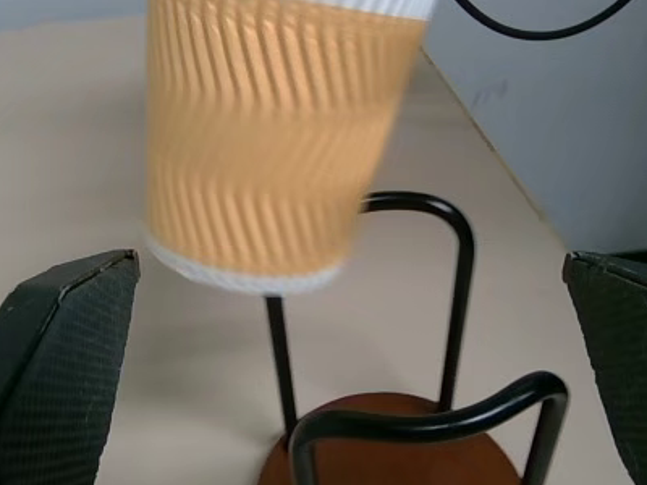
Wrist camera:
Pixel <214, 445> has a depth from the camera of 26 cm.
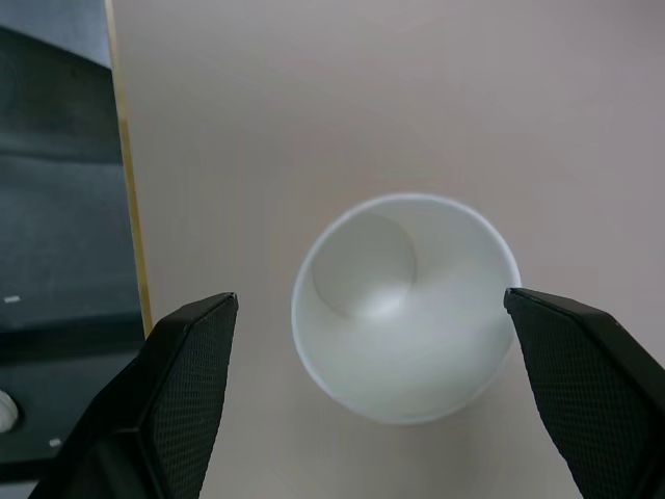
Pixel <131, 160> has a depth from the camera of 19 cm.
